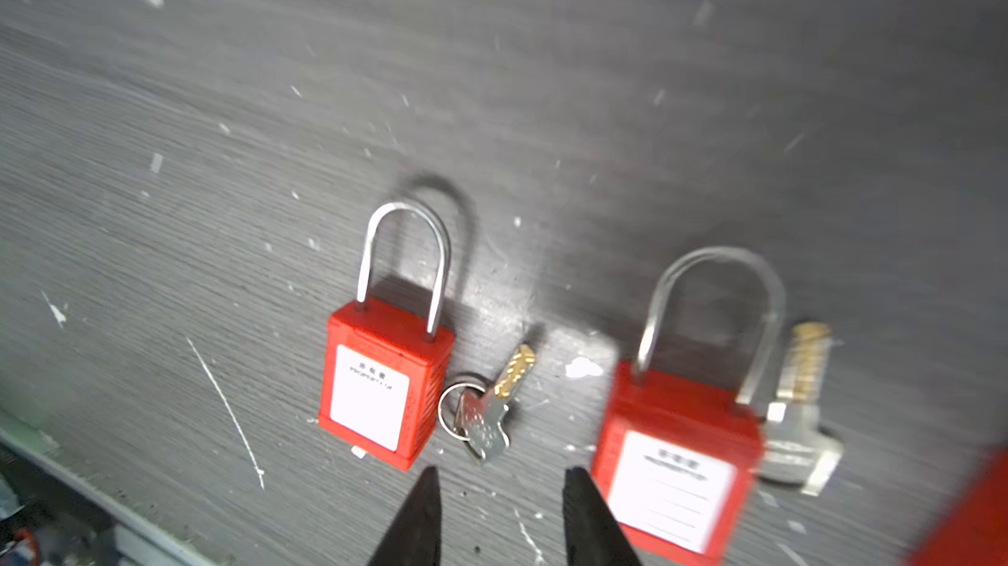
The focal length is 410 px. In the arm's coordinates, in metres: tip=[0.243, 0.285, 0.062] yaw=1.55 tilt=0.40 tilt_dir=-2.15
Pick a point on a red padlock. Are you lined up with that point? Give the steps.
Red padlock: pixel (682, 445)
Spot straight below the gripper: (550, 378)
Offset right in the image ≈ 0.040 m
Offset up in the image ≈ 0.001 m
Image right, in the arm's axes = (cos(yaw), sin(yaw)) = (cos(1.55), sin(1.55)) = (0.021, 1.000)
Image up, in the arm's axes = (-sin(yaw), cos(yaw)) = (-1.000, 0.021)
Move = offset right × image right + offset up × image up = 0.040 × (0.021, 1.000) + 0.001 × (-1.000, 0.021) = (0.000, 0.040) m
Goal = tip + move = (0.243, 0.285) + (0.000, 0.040) = (0.243, 0.325) m
Distance to move = √(0.000² + 0.040²) = 0.040 m
Lined up (within 0.02 m)? 0.040 ≥ 0.02, so no
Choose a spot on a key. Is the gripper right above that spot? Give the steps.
Key: pixel (803, 453)
Spot straight below the gripper: (550, 378)
Offset right in the image ≈ 0.074 m
Offset up in the image ≈ -0.009 m
Image right, in the arm's axes = (cos(yaw), sin(yaw)) = (cos(1.55), sin(1.55)) = (0.021, 1.000)
Image up, in the arm's axes = (-sin(yaw), cos(yaw)) = (-1.000, 0.021)
Move = offset right × image right + offset up × image up = 0.074 × (0.021, 1.000) + (-0.009) × (-1.000, 0.021) = (0.011, 0.074) m
Goal = tip + move = (0.243, 0.285) + (0.011, 0.074) = (0.254, 0.359) m
Distance to move = √(0.011² + 0.074²) = 0.075 m
Lined up (within 0.02 m)? 0.075 ≥ 0.02, so no
